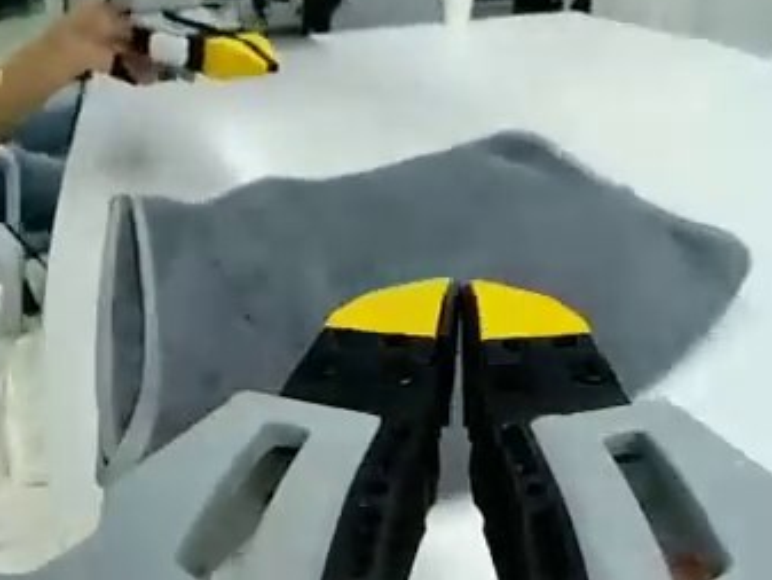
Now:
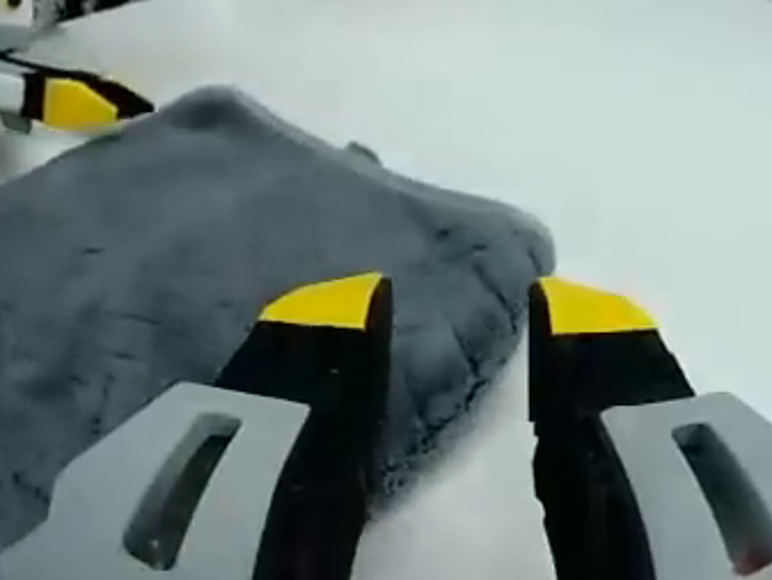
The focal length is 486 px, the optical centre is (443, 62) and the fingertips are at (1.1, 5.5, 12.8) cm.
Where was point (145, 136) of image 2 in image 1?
[470, 158]
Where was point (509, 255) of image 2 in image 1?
[730, 281]
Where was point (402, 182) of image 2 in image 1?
[669, 216]
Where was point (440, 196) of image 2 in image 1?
[698, 229]
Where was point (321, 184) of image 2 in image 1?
[610, 210]
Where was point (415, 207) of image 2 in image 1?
[678, 236]
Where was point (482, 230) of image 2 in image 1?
[720, 258]
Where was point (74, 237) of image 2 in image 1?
[404, 218]
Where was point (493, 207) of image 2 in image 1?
[733, 241]
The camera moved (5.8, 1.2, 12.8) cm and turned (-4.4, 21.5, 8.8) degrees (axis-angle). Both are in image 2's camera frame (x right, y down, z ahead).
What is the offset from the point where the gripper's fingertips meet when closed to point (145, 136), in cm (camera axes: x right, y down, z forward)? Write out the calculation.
In image 1: (470, 158)
Lens distortion: too large to triangulate
Depth ≈ 24.0 cm
Right of the camera ≈ -17.3 cm
Down from the camera ≈ 4.3 cm
Offset = (right, down, depth) - fingertips = (-17.3, 4.3, 24.0) - (1.1, 5.5, 12.8) = (-18.4, -1.2, 11.2) cm
Between the fingers? no
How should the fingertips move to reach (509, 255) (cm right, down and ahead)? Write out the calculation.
In image 1: (730, 281)
Lens distortion: too large to triangulate
Depth ≈ 14.5 cm
Right of the camera ≈ 2.1 cm
Down from the camera ≈ 6.1 cm
Offset = (right, down, depth) - fingertips = (2.1, 6.1, 14.5) - (1.1, 5.5, 12.8) = (1.0, 0.6, 1.7) cm
Between the fingers? no
